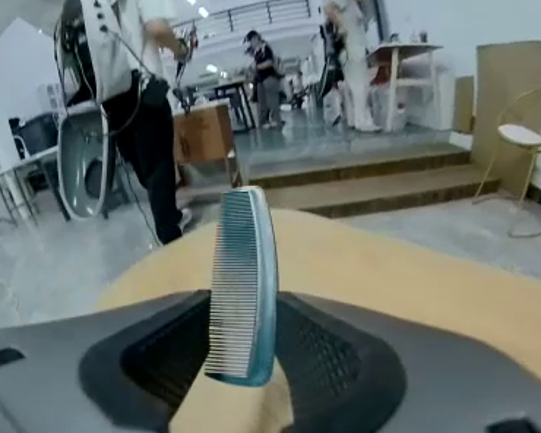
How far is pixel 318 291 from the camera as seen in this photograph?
32.0cm

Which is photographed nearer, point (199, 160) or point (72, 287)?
point (72, 287)

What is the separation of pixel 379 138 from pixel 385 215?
33.33 inches

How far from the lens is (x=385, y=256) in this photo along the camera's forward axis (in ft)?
1.167

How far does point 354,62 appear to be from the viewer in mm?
1729

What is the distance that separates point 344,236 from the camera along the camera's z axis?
42.1 cm

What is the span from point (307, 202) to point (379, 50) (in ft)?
4.992

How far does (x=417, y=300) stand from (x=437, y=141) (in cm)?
205.3

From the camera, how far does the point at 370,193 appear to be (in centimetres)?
131.2

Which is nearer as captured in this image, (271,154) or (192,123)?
(192,123)

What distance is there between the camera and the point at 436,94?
154.6 centimetres

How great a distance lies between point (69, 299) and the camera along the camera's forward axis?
901mm

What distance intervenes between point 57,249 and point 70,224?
0.547 metres

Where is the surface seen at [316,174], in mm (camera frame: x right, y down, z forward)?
(327, -287, 1531)

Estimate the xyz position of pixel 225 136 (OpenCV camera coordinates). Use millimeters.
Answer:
(-314, -567, 1484)

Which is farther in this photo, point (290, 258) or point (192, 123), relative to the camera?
point (192, 123)

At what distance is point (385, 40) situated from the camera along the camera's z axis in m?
2.747

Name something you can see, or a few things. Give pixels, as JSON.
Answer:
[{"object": "comb", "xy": [246, 272]}]
